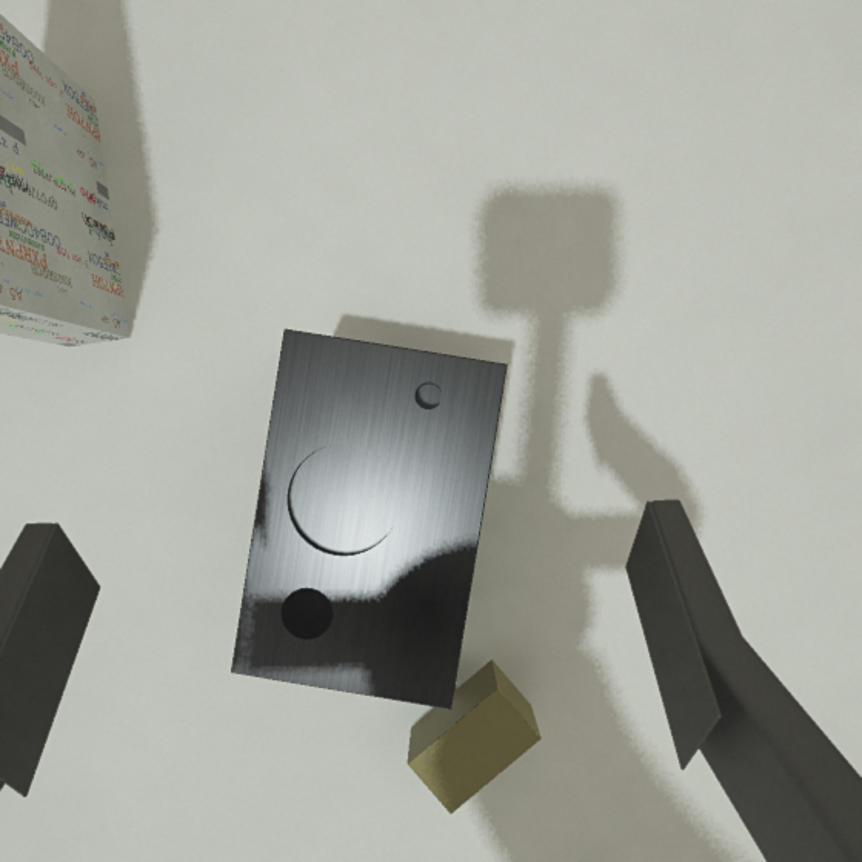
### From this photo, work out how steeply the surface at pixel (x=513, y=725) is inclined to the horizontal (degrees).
0

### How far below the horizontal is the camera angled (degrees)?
88

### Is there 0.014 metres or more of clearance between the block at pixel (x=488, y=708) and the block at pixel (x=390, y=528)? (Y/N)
Y.

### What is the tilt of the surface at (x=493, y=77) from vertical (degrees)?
90

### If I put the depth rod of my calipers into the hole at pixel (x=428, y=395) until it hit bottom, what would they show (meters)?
0.009

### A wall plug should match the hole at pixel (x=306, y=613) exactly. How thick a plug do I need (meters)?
0.017

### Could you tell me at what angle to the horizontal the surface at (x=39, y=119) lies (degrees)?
90

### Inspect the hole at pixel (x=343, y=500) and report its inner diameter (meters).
0.036

